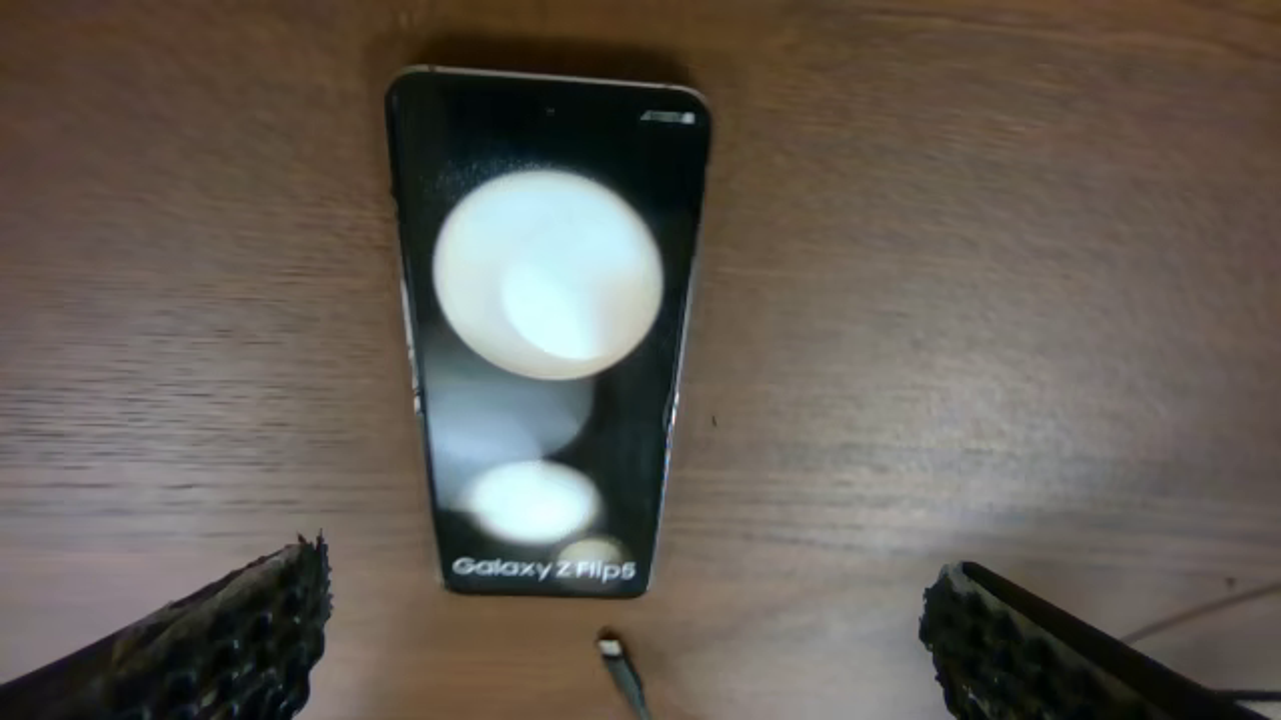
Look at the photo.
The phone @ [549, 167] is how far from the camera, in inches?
5.7 inches.
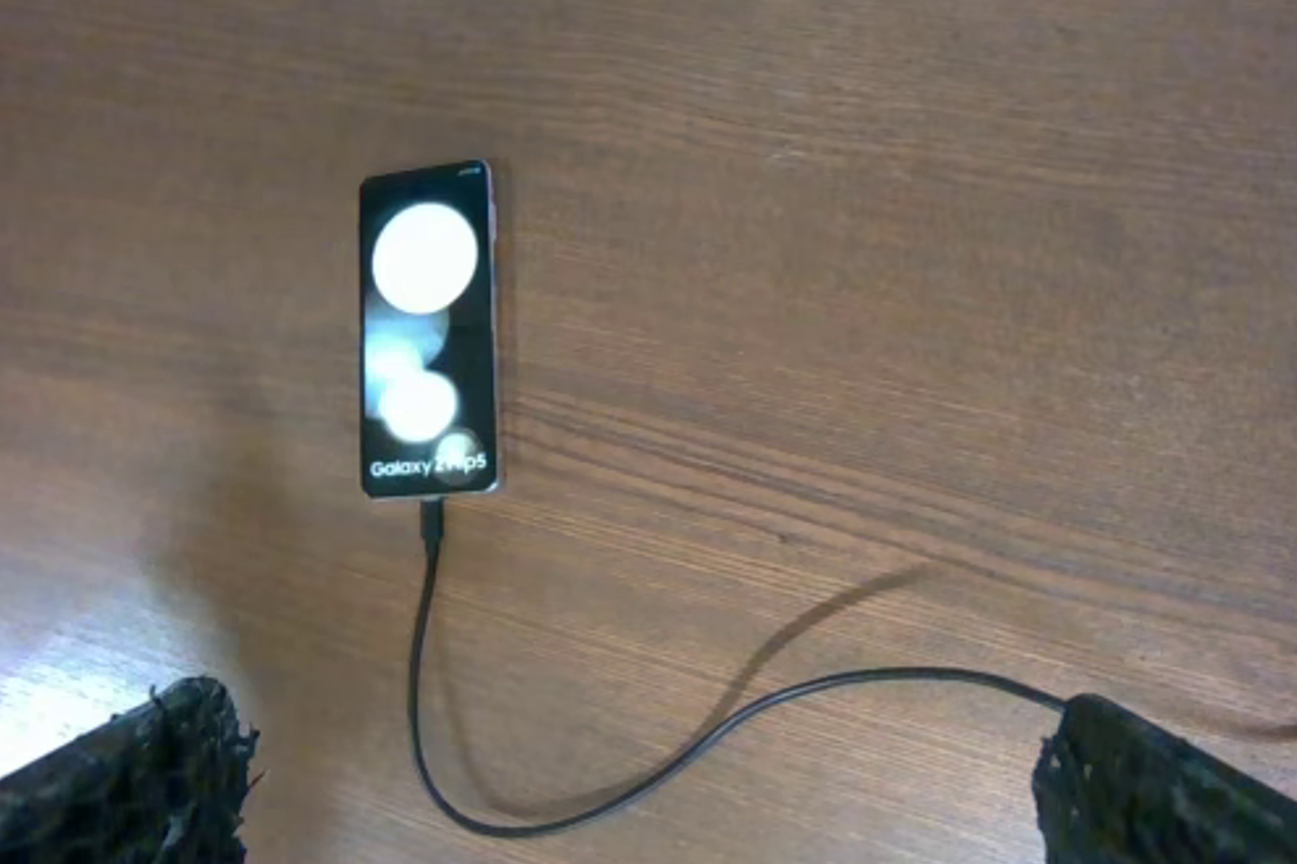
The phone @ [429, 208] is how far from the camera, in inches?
16.7 inches.
